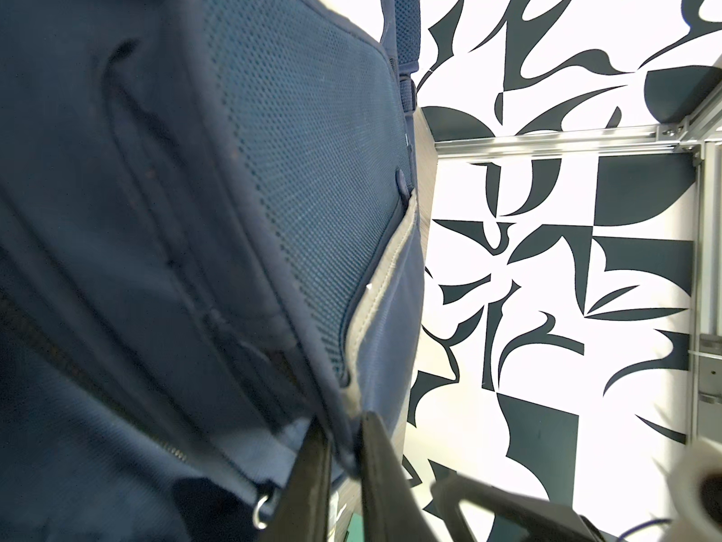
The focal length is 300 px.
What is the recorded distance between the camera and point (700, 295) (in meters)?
0.52

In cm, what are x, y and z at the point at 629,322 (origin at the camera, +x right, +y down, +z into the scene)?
(47.0, 8.4, 56.9)

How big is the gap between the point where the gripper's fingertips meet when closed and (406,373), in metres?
0.11

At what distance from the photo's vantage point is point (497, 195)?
2.225ft

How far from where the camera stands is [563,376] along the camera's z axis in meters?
0.60

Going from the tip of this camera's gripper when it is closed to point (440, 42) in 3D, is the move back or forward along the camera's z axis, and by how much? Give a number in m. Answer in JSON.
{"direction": "forward", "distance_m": 0.349}

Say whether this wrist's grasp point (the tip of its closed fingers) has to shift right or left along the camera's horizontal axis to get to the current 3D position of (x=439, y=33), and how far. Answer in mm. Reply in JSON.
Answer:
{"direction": "right", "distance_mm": 117}

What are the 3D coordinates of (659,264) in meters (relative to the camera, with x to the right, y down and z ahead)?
(0.516, -0.011, 0.561)

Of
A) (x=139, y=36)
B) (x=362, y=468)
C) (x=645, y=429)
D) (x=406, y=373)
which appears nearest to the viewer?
(x=139, y=36)

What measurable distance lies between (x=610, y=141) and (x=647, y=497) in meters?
0.58

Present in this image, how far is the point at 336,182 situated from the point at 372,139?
0.05 m

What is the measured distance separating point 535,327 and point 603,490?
0.27 m

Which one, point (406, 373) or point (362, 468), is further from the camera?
point (406, 373)

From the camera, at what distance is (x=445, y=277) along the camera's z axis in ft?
2.31

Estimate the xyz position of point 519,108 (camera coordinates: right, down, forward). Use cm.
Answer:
(28.9, -28.0, 57.0)

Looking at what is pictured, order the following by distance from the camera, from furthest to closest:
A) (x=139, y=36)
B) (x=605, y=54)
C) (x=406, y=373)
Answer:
1. (x=605, y=54)
2. (x=406, y=373)
3. (x=139, y=36)

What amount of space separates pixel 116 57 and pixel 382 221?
0.343 feet

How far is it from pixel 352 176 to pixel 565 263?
2.115 ft

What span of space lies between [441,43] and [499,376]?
1.870 ft

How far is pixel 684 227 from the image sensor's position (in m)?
0.55

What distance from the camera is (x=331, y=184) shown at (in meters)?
0.09

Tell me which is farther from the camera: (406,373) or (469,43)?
(469,43)

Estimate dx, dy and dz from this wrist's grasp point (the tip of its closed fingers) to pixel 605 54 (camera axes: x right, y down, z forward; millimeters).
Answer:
(350, -333, 344)

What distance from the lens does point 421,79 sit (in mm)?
522

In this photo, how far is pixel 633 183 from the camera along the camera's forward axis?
587 millimetres

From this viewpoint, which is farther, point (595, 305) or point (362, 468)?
point (595, 305)

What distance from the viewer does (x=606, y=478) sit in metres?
0.56
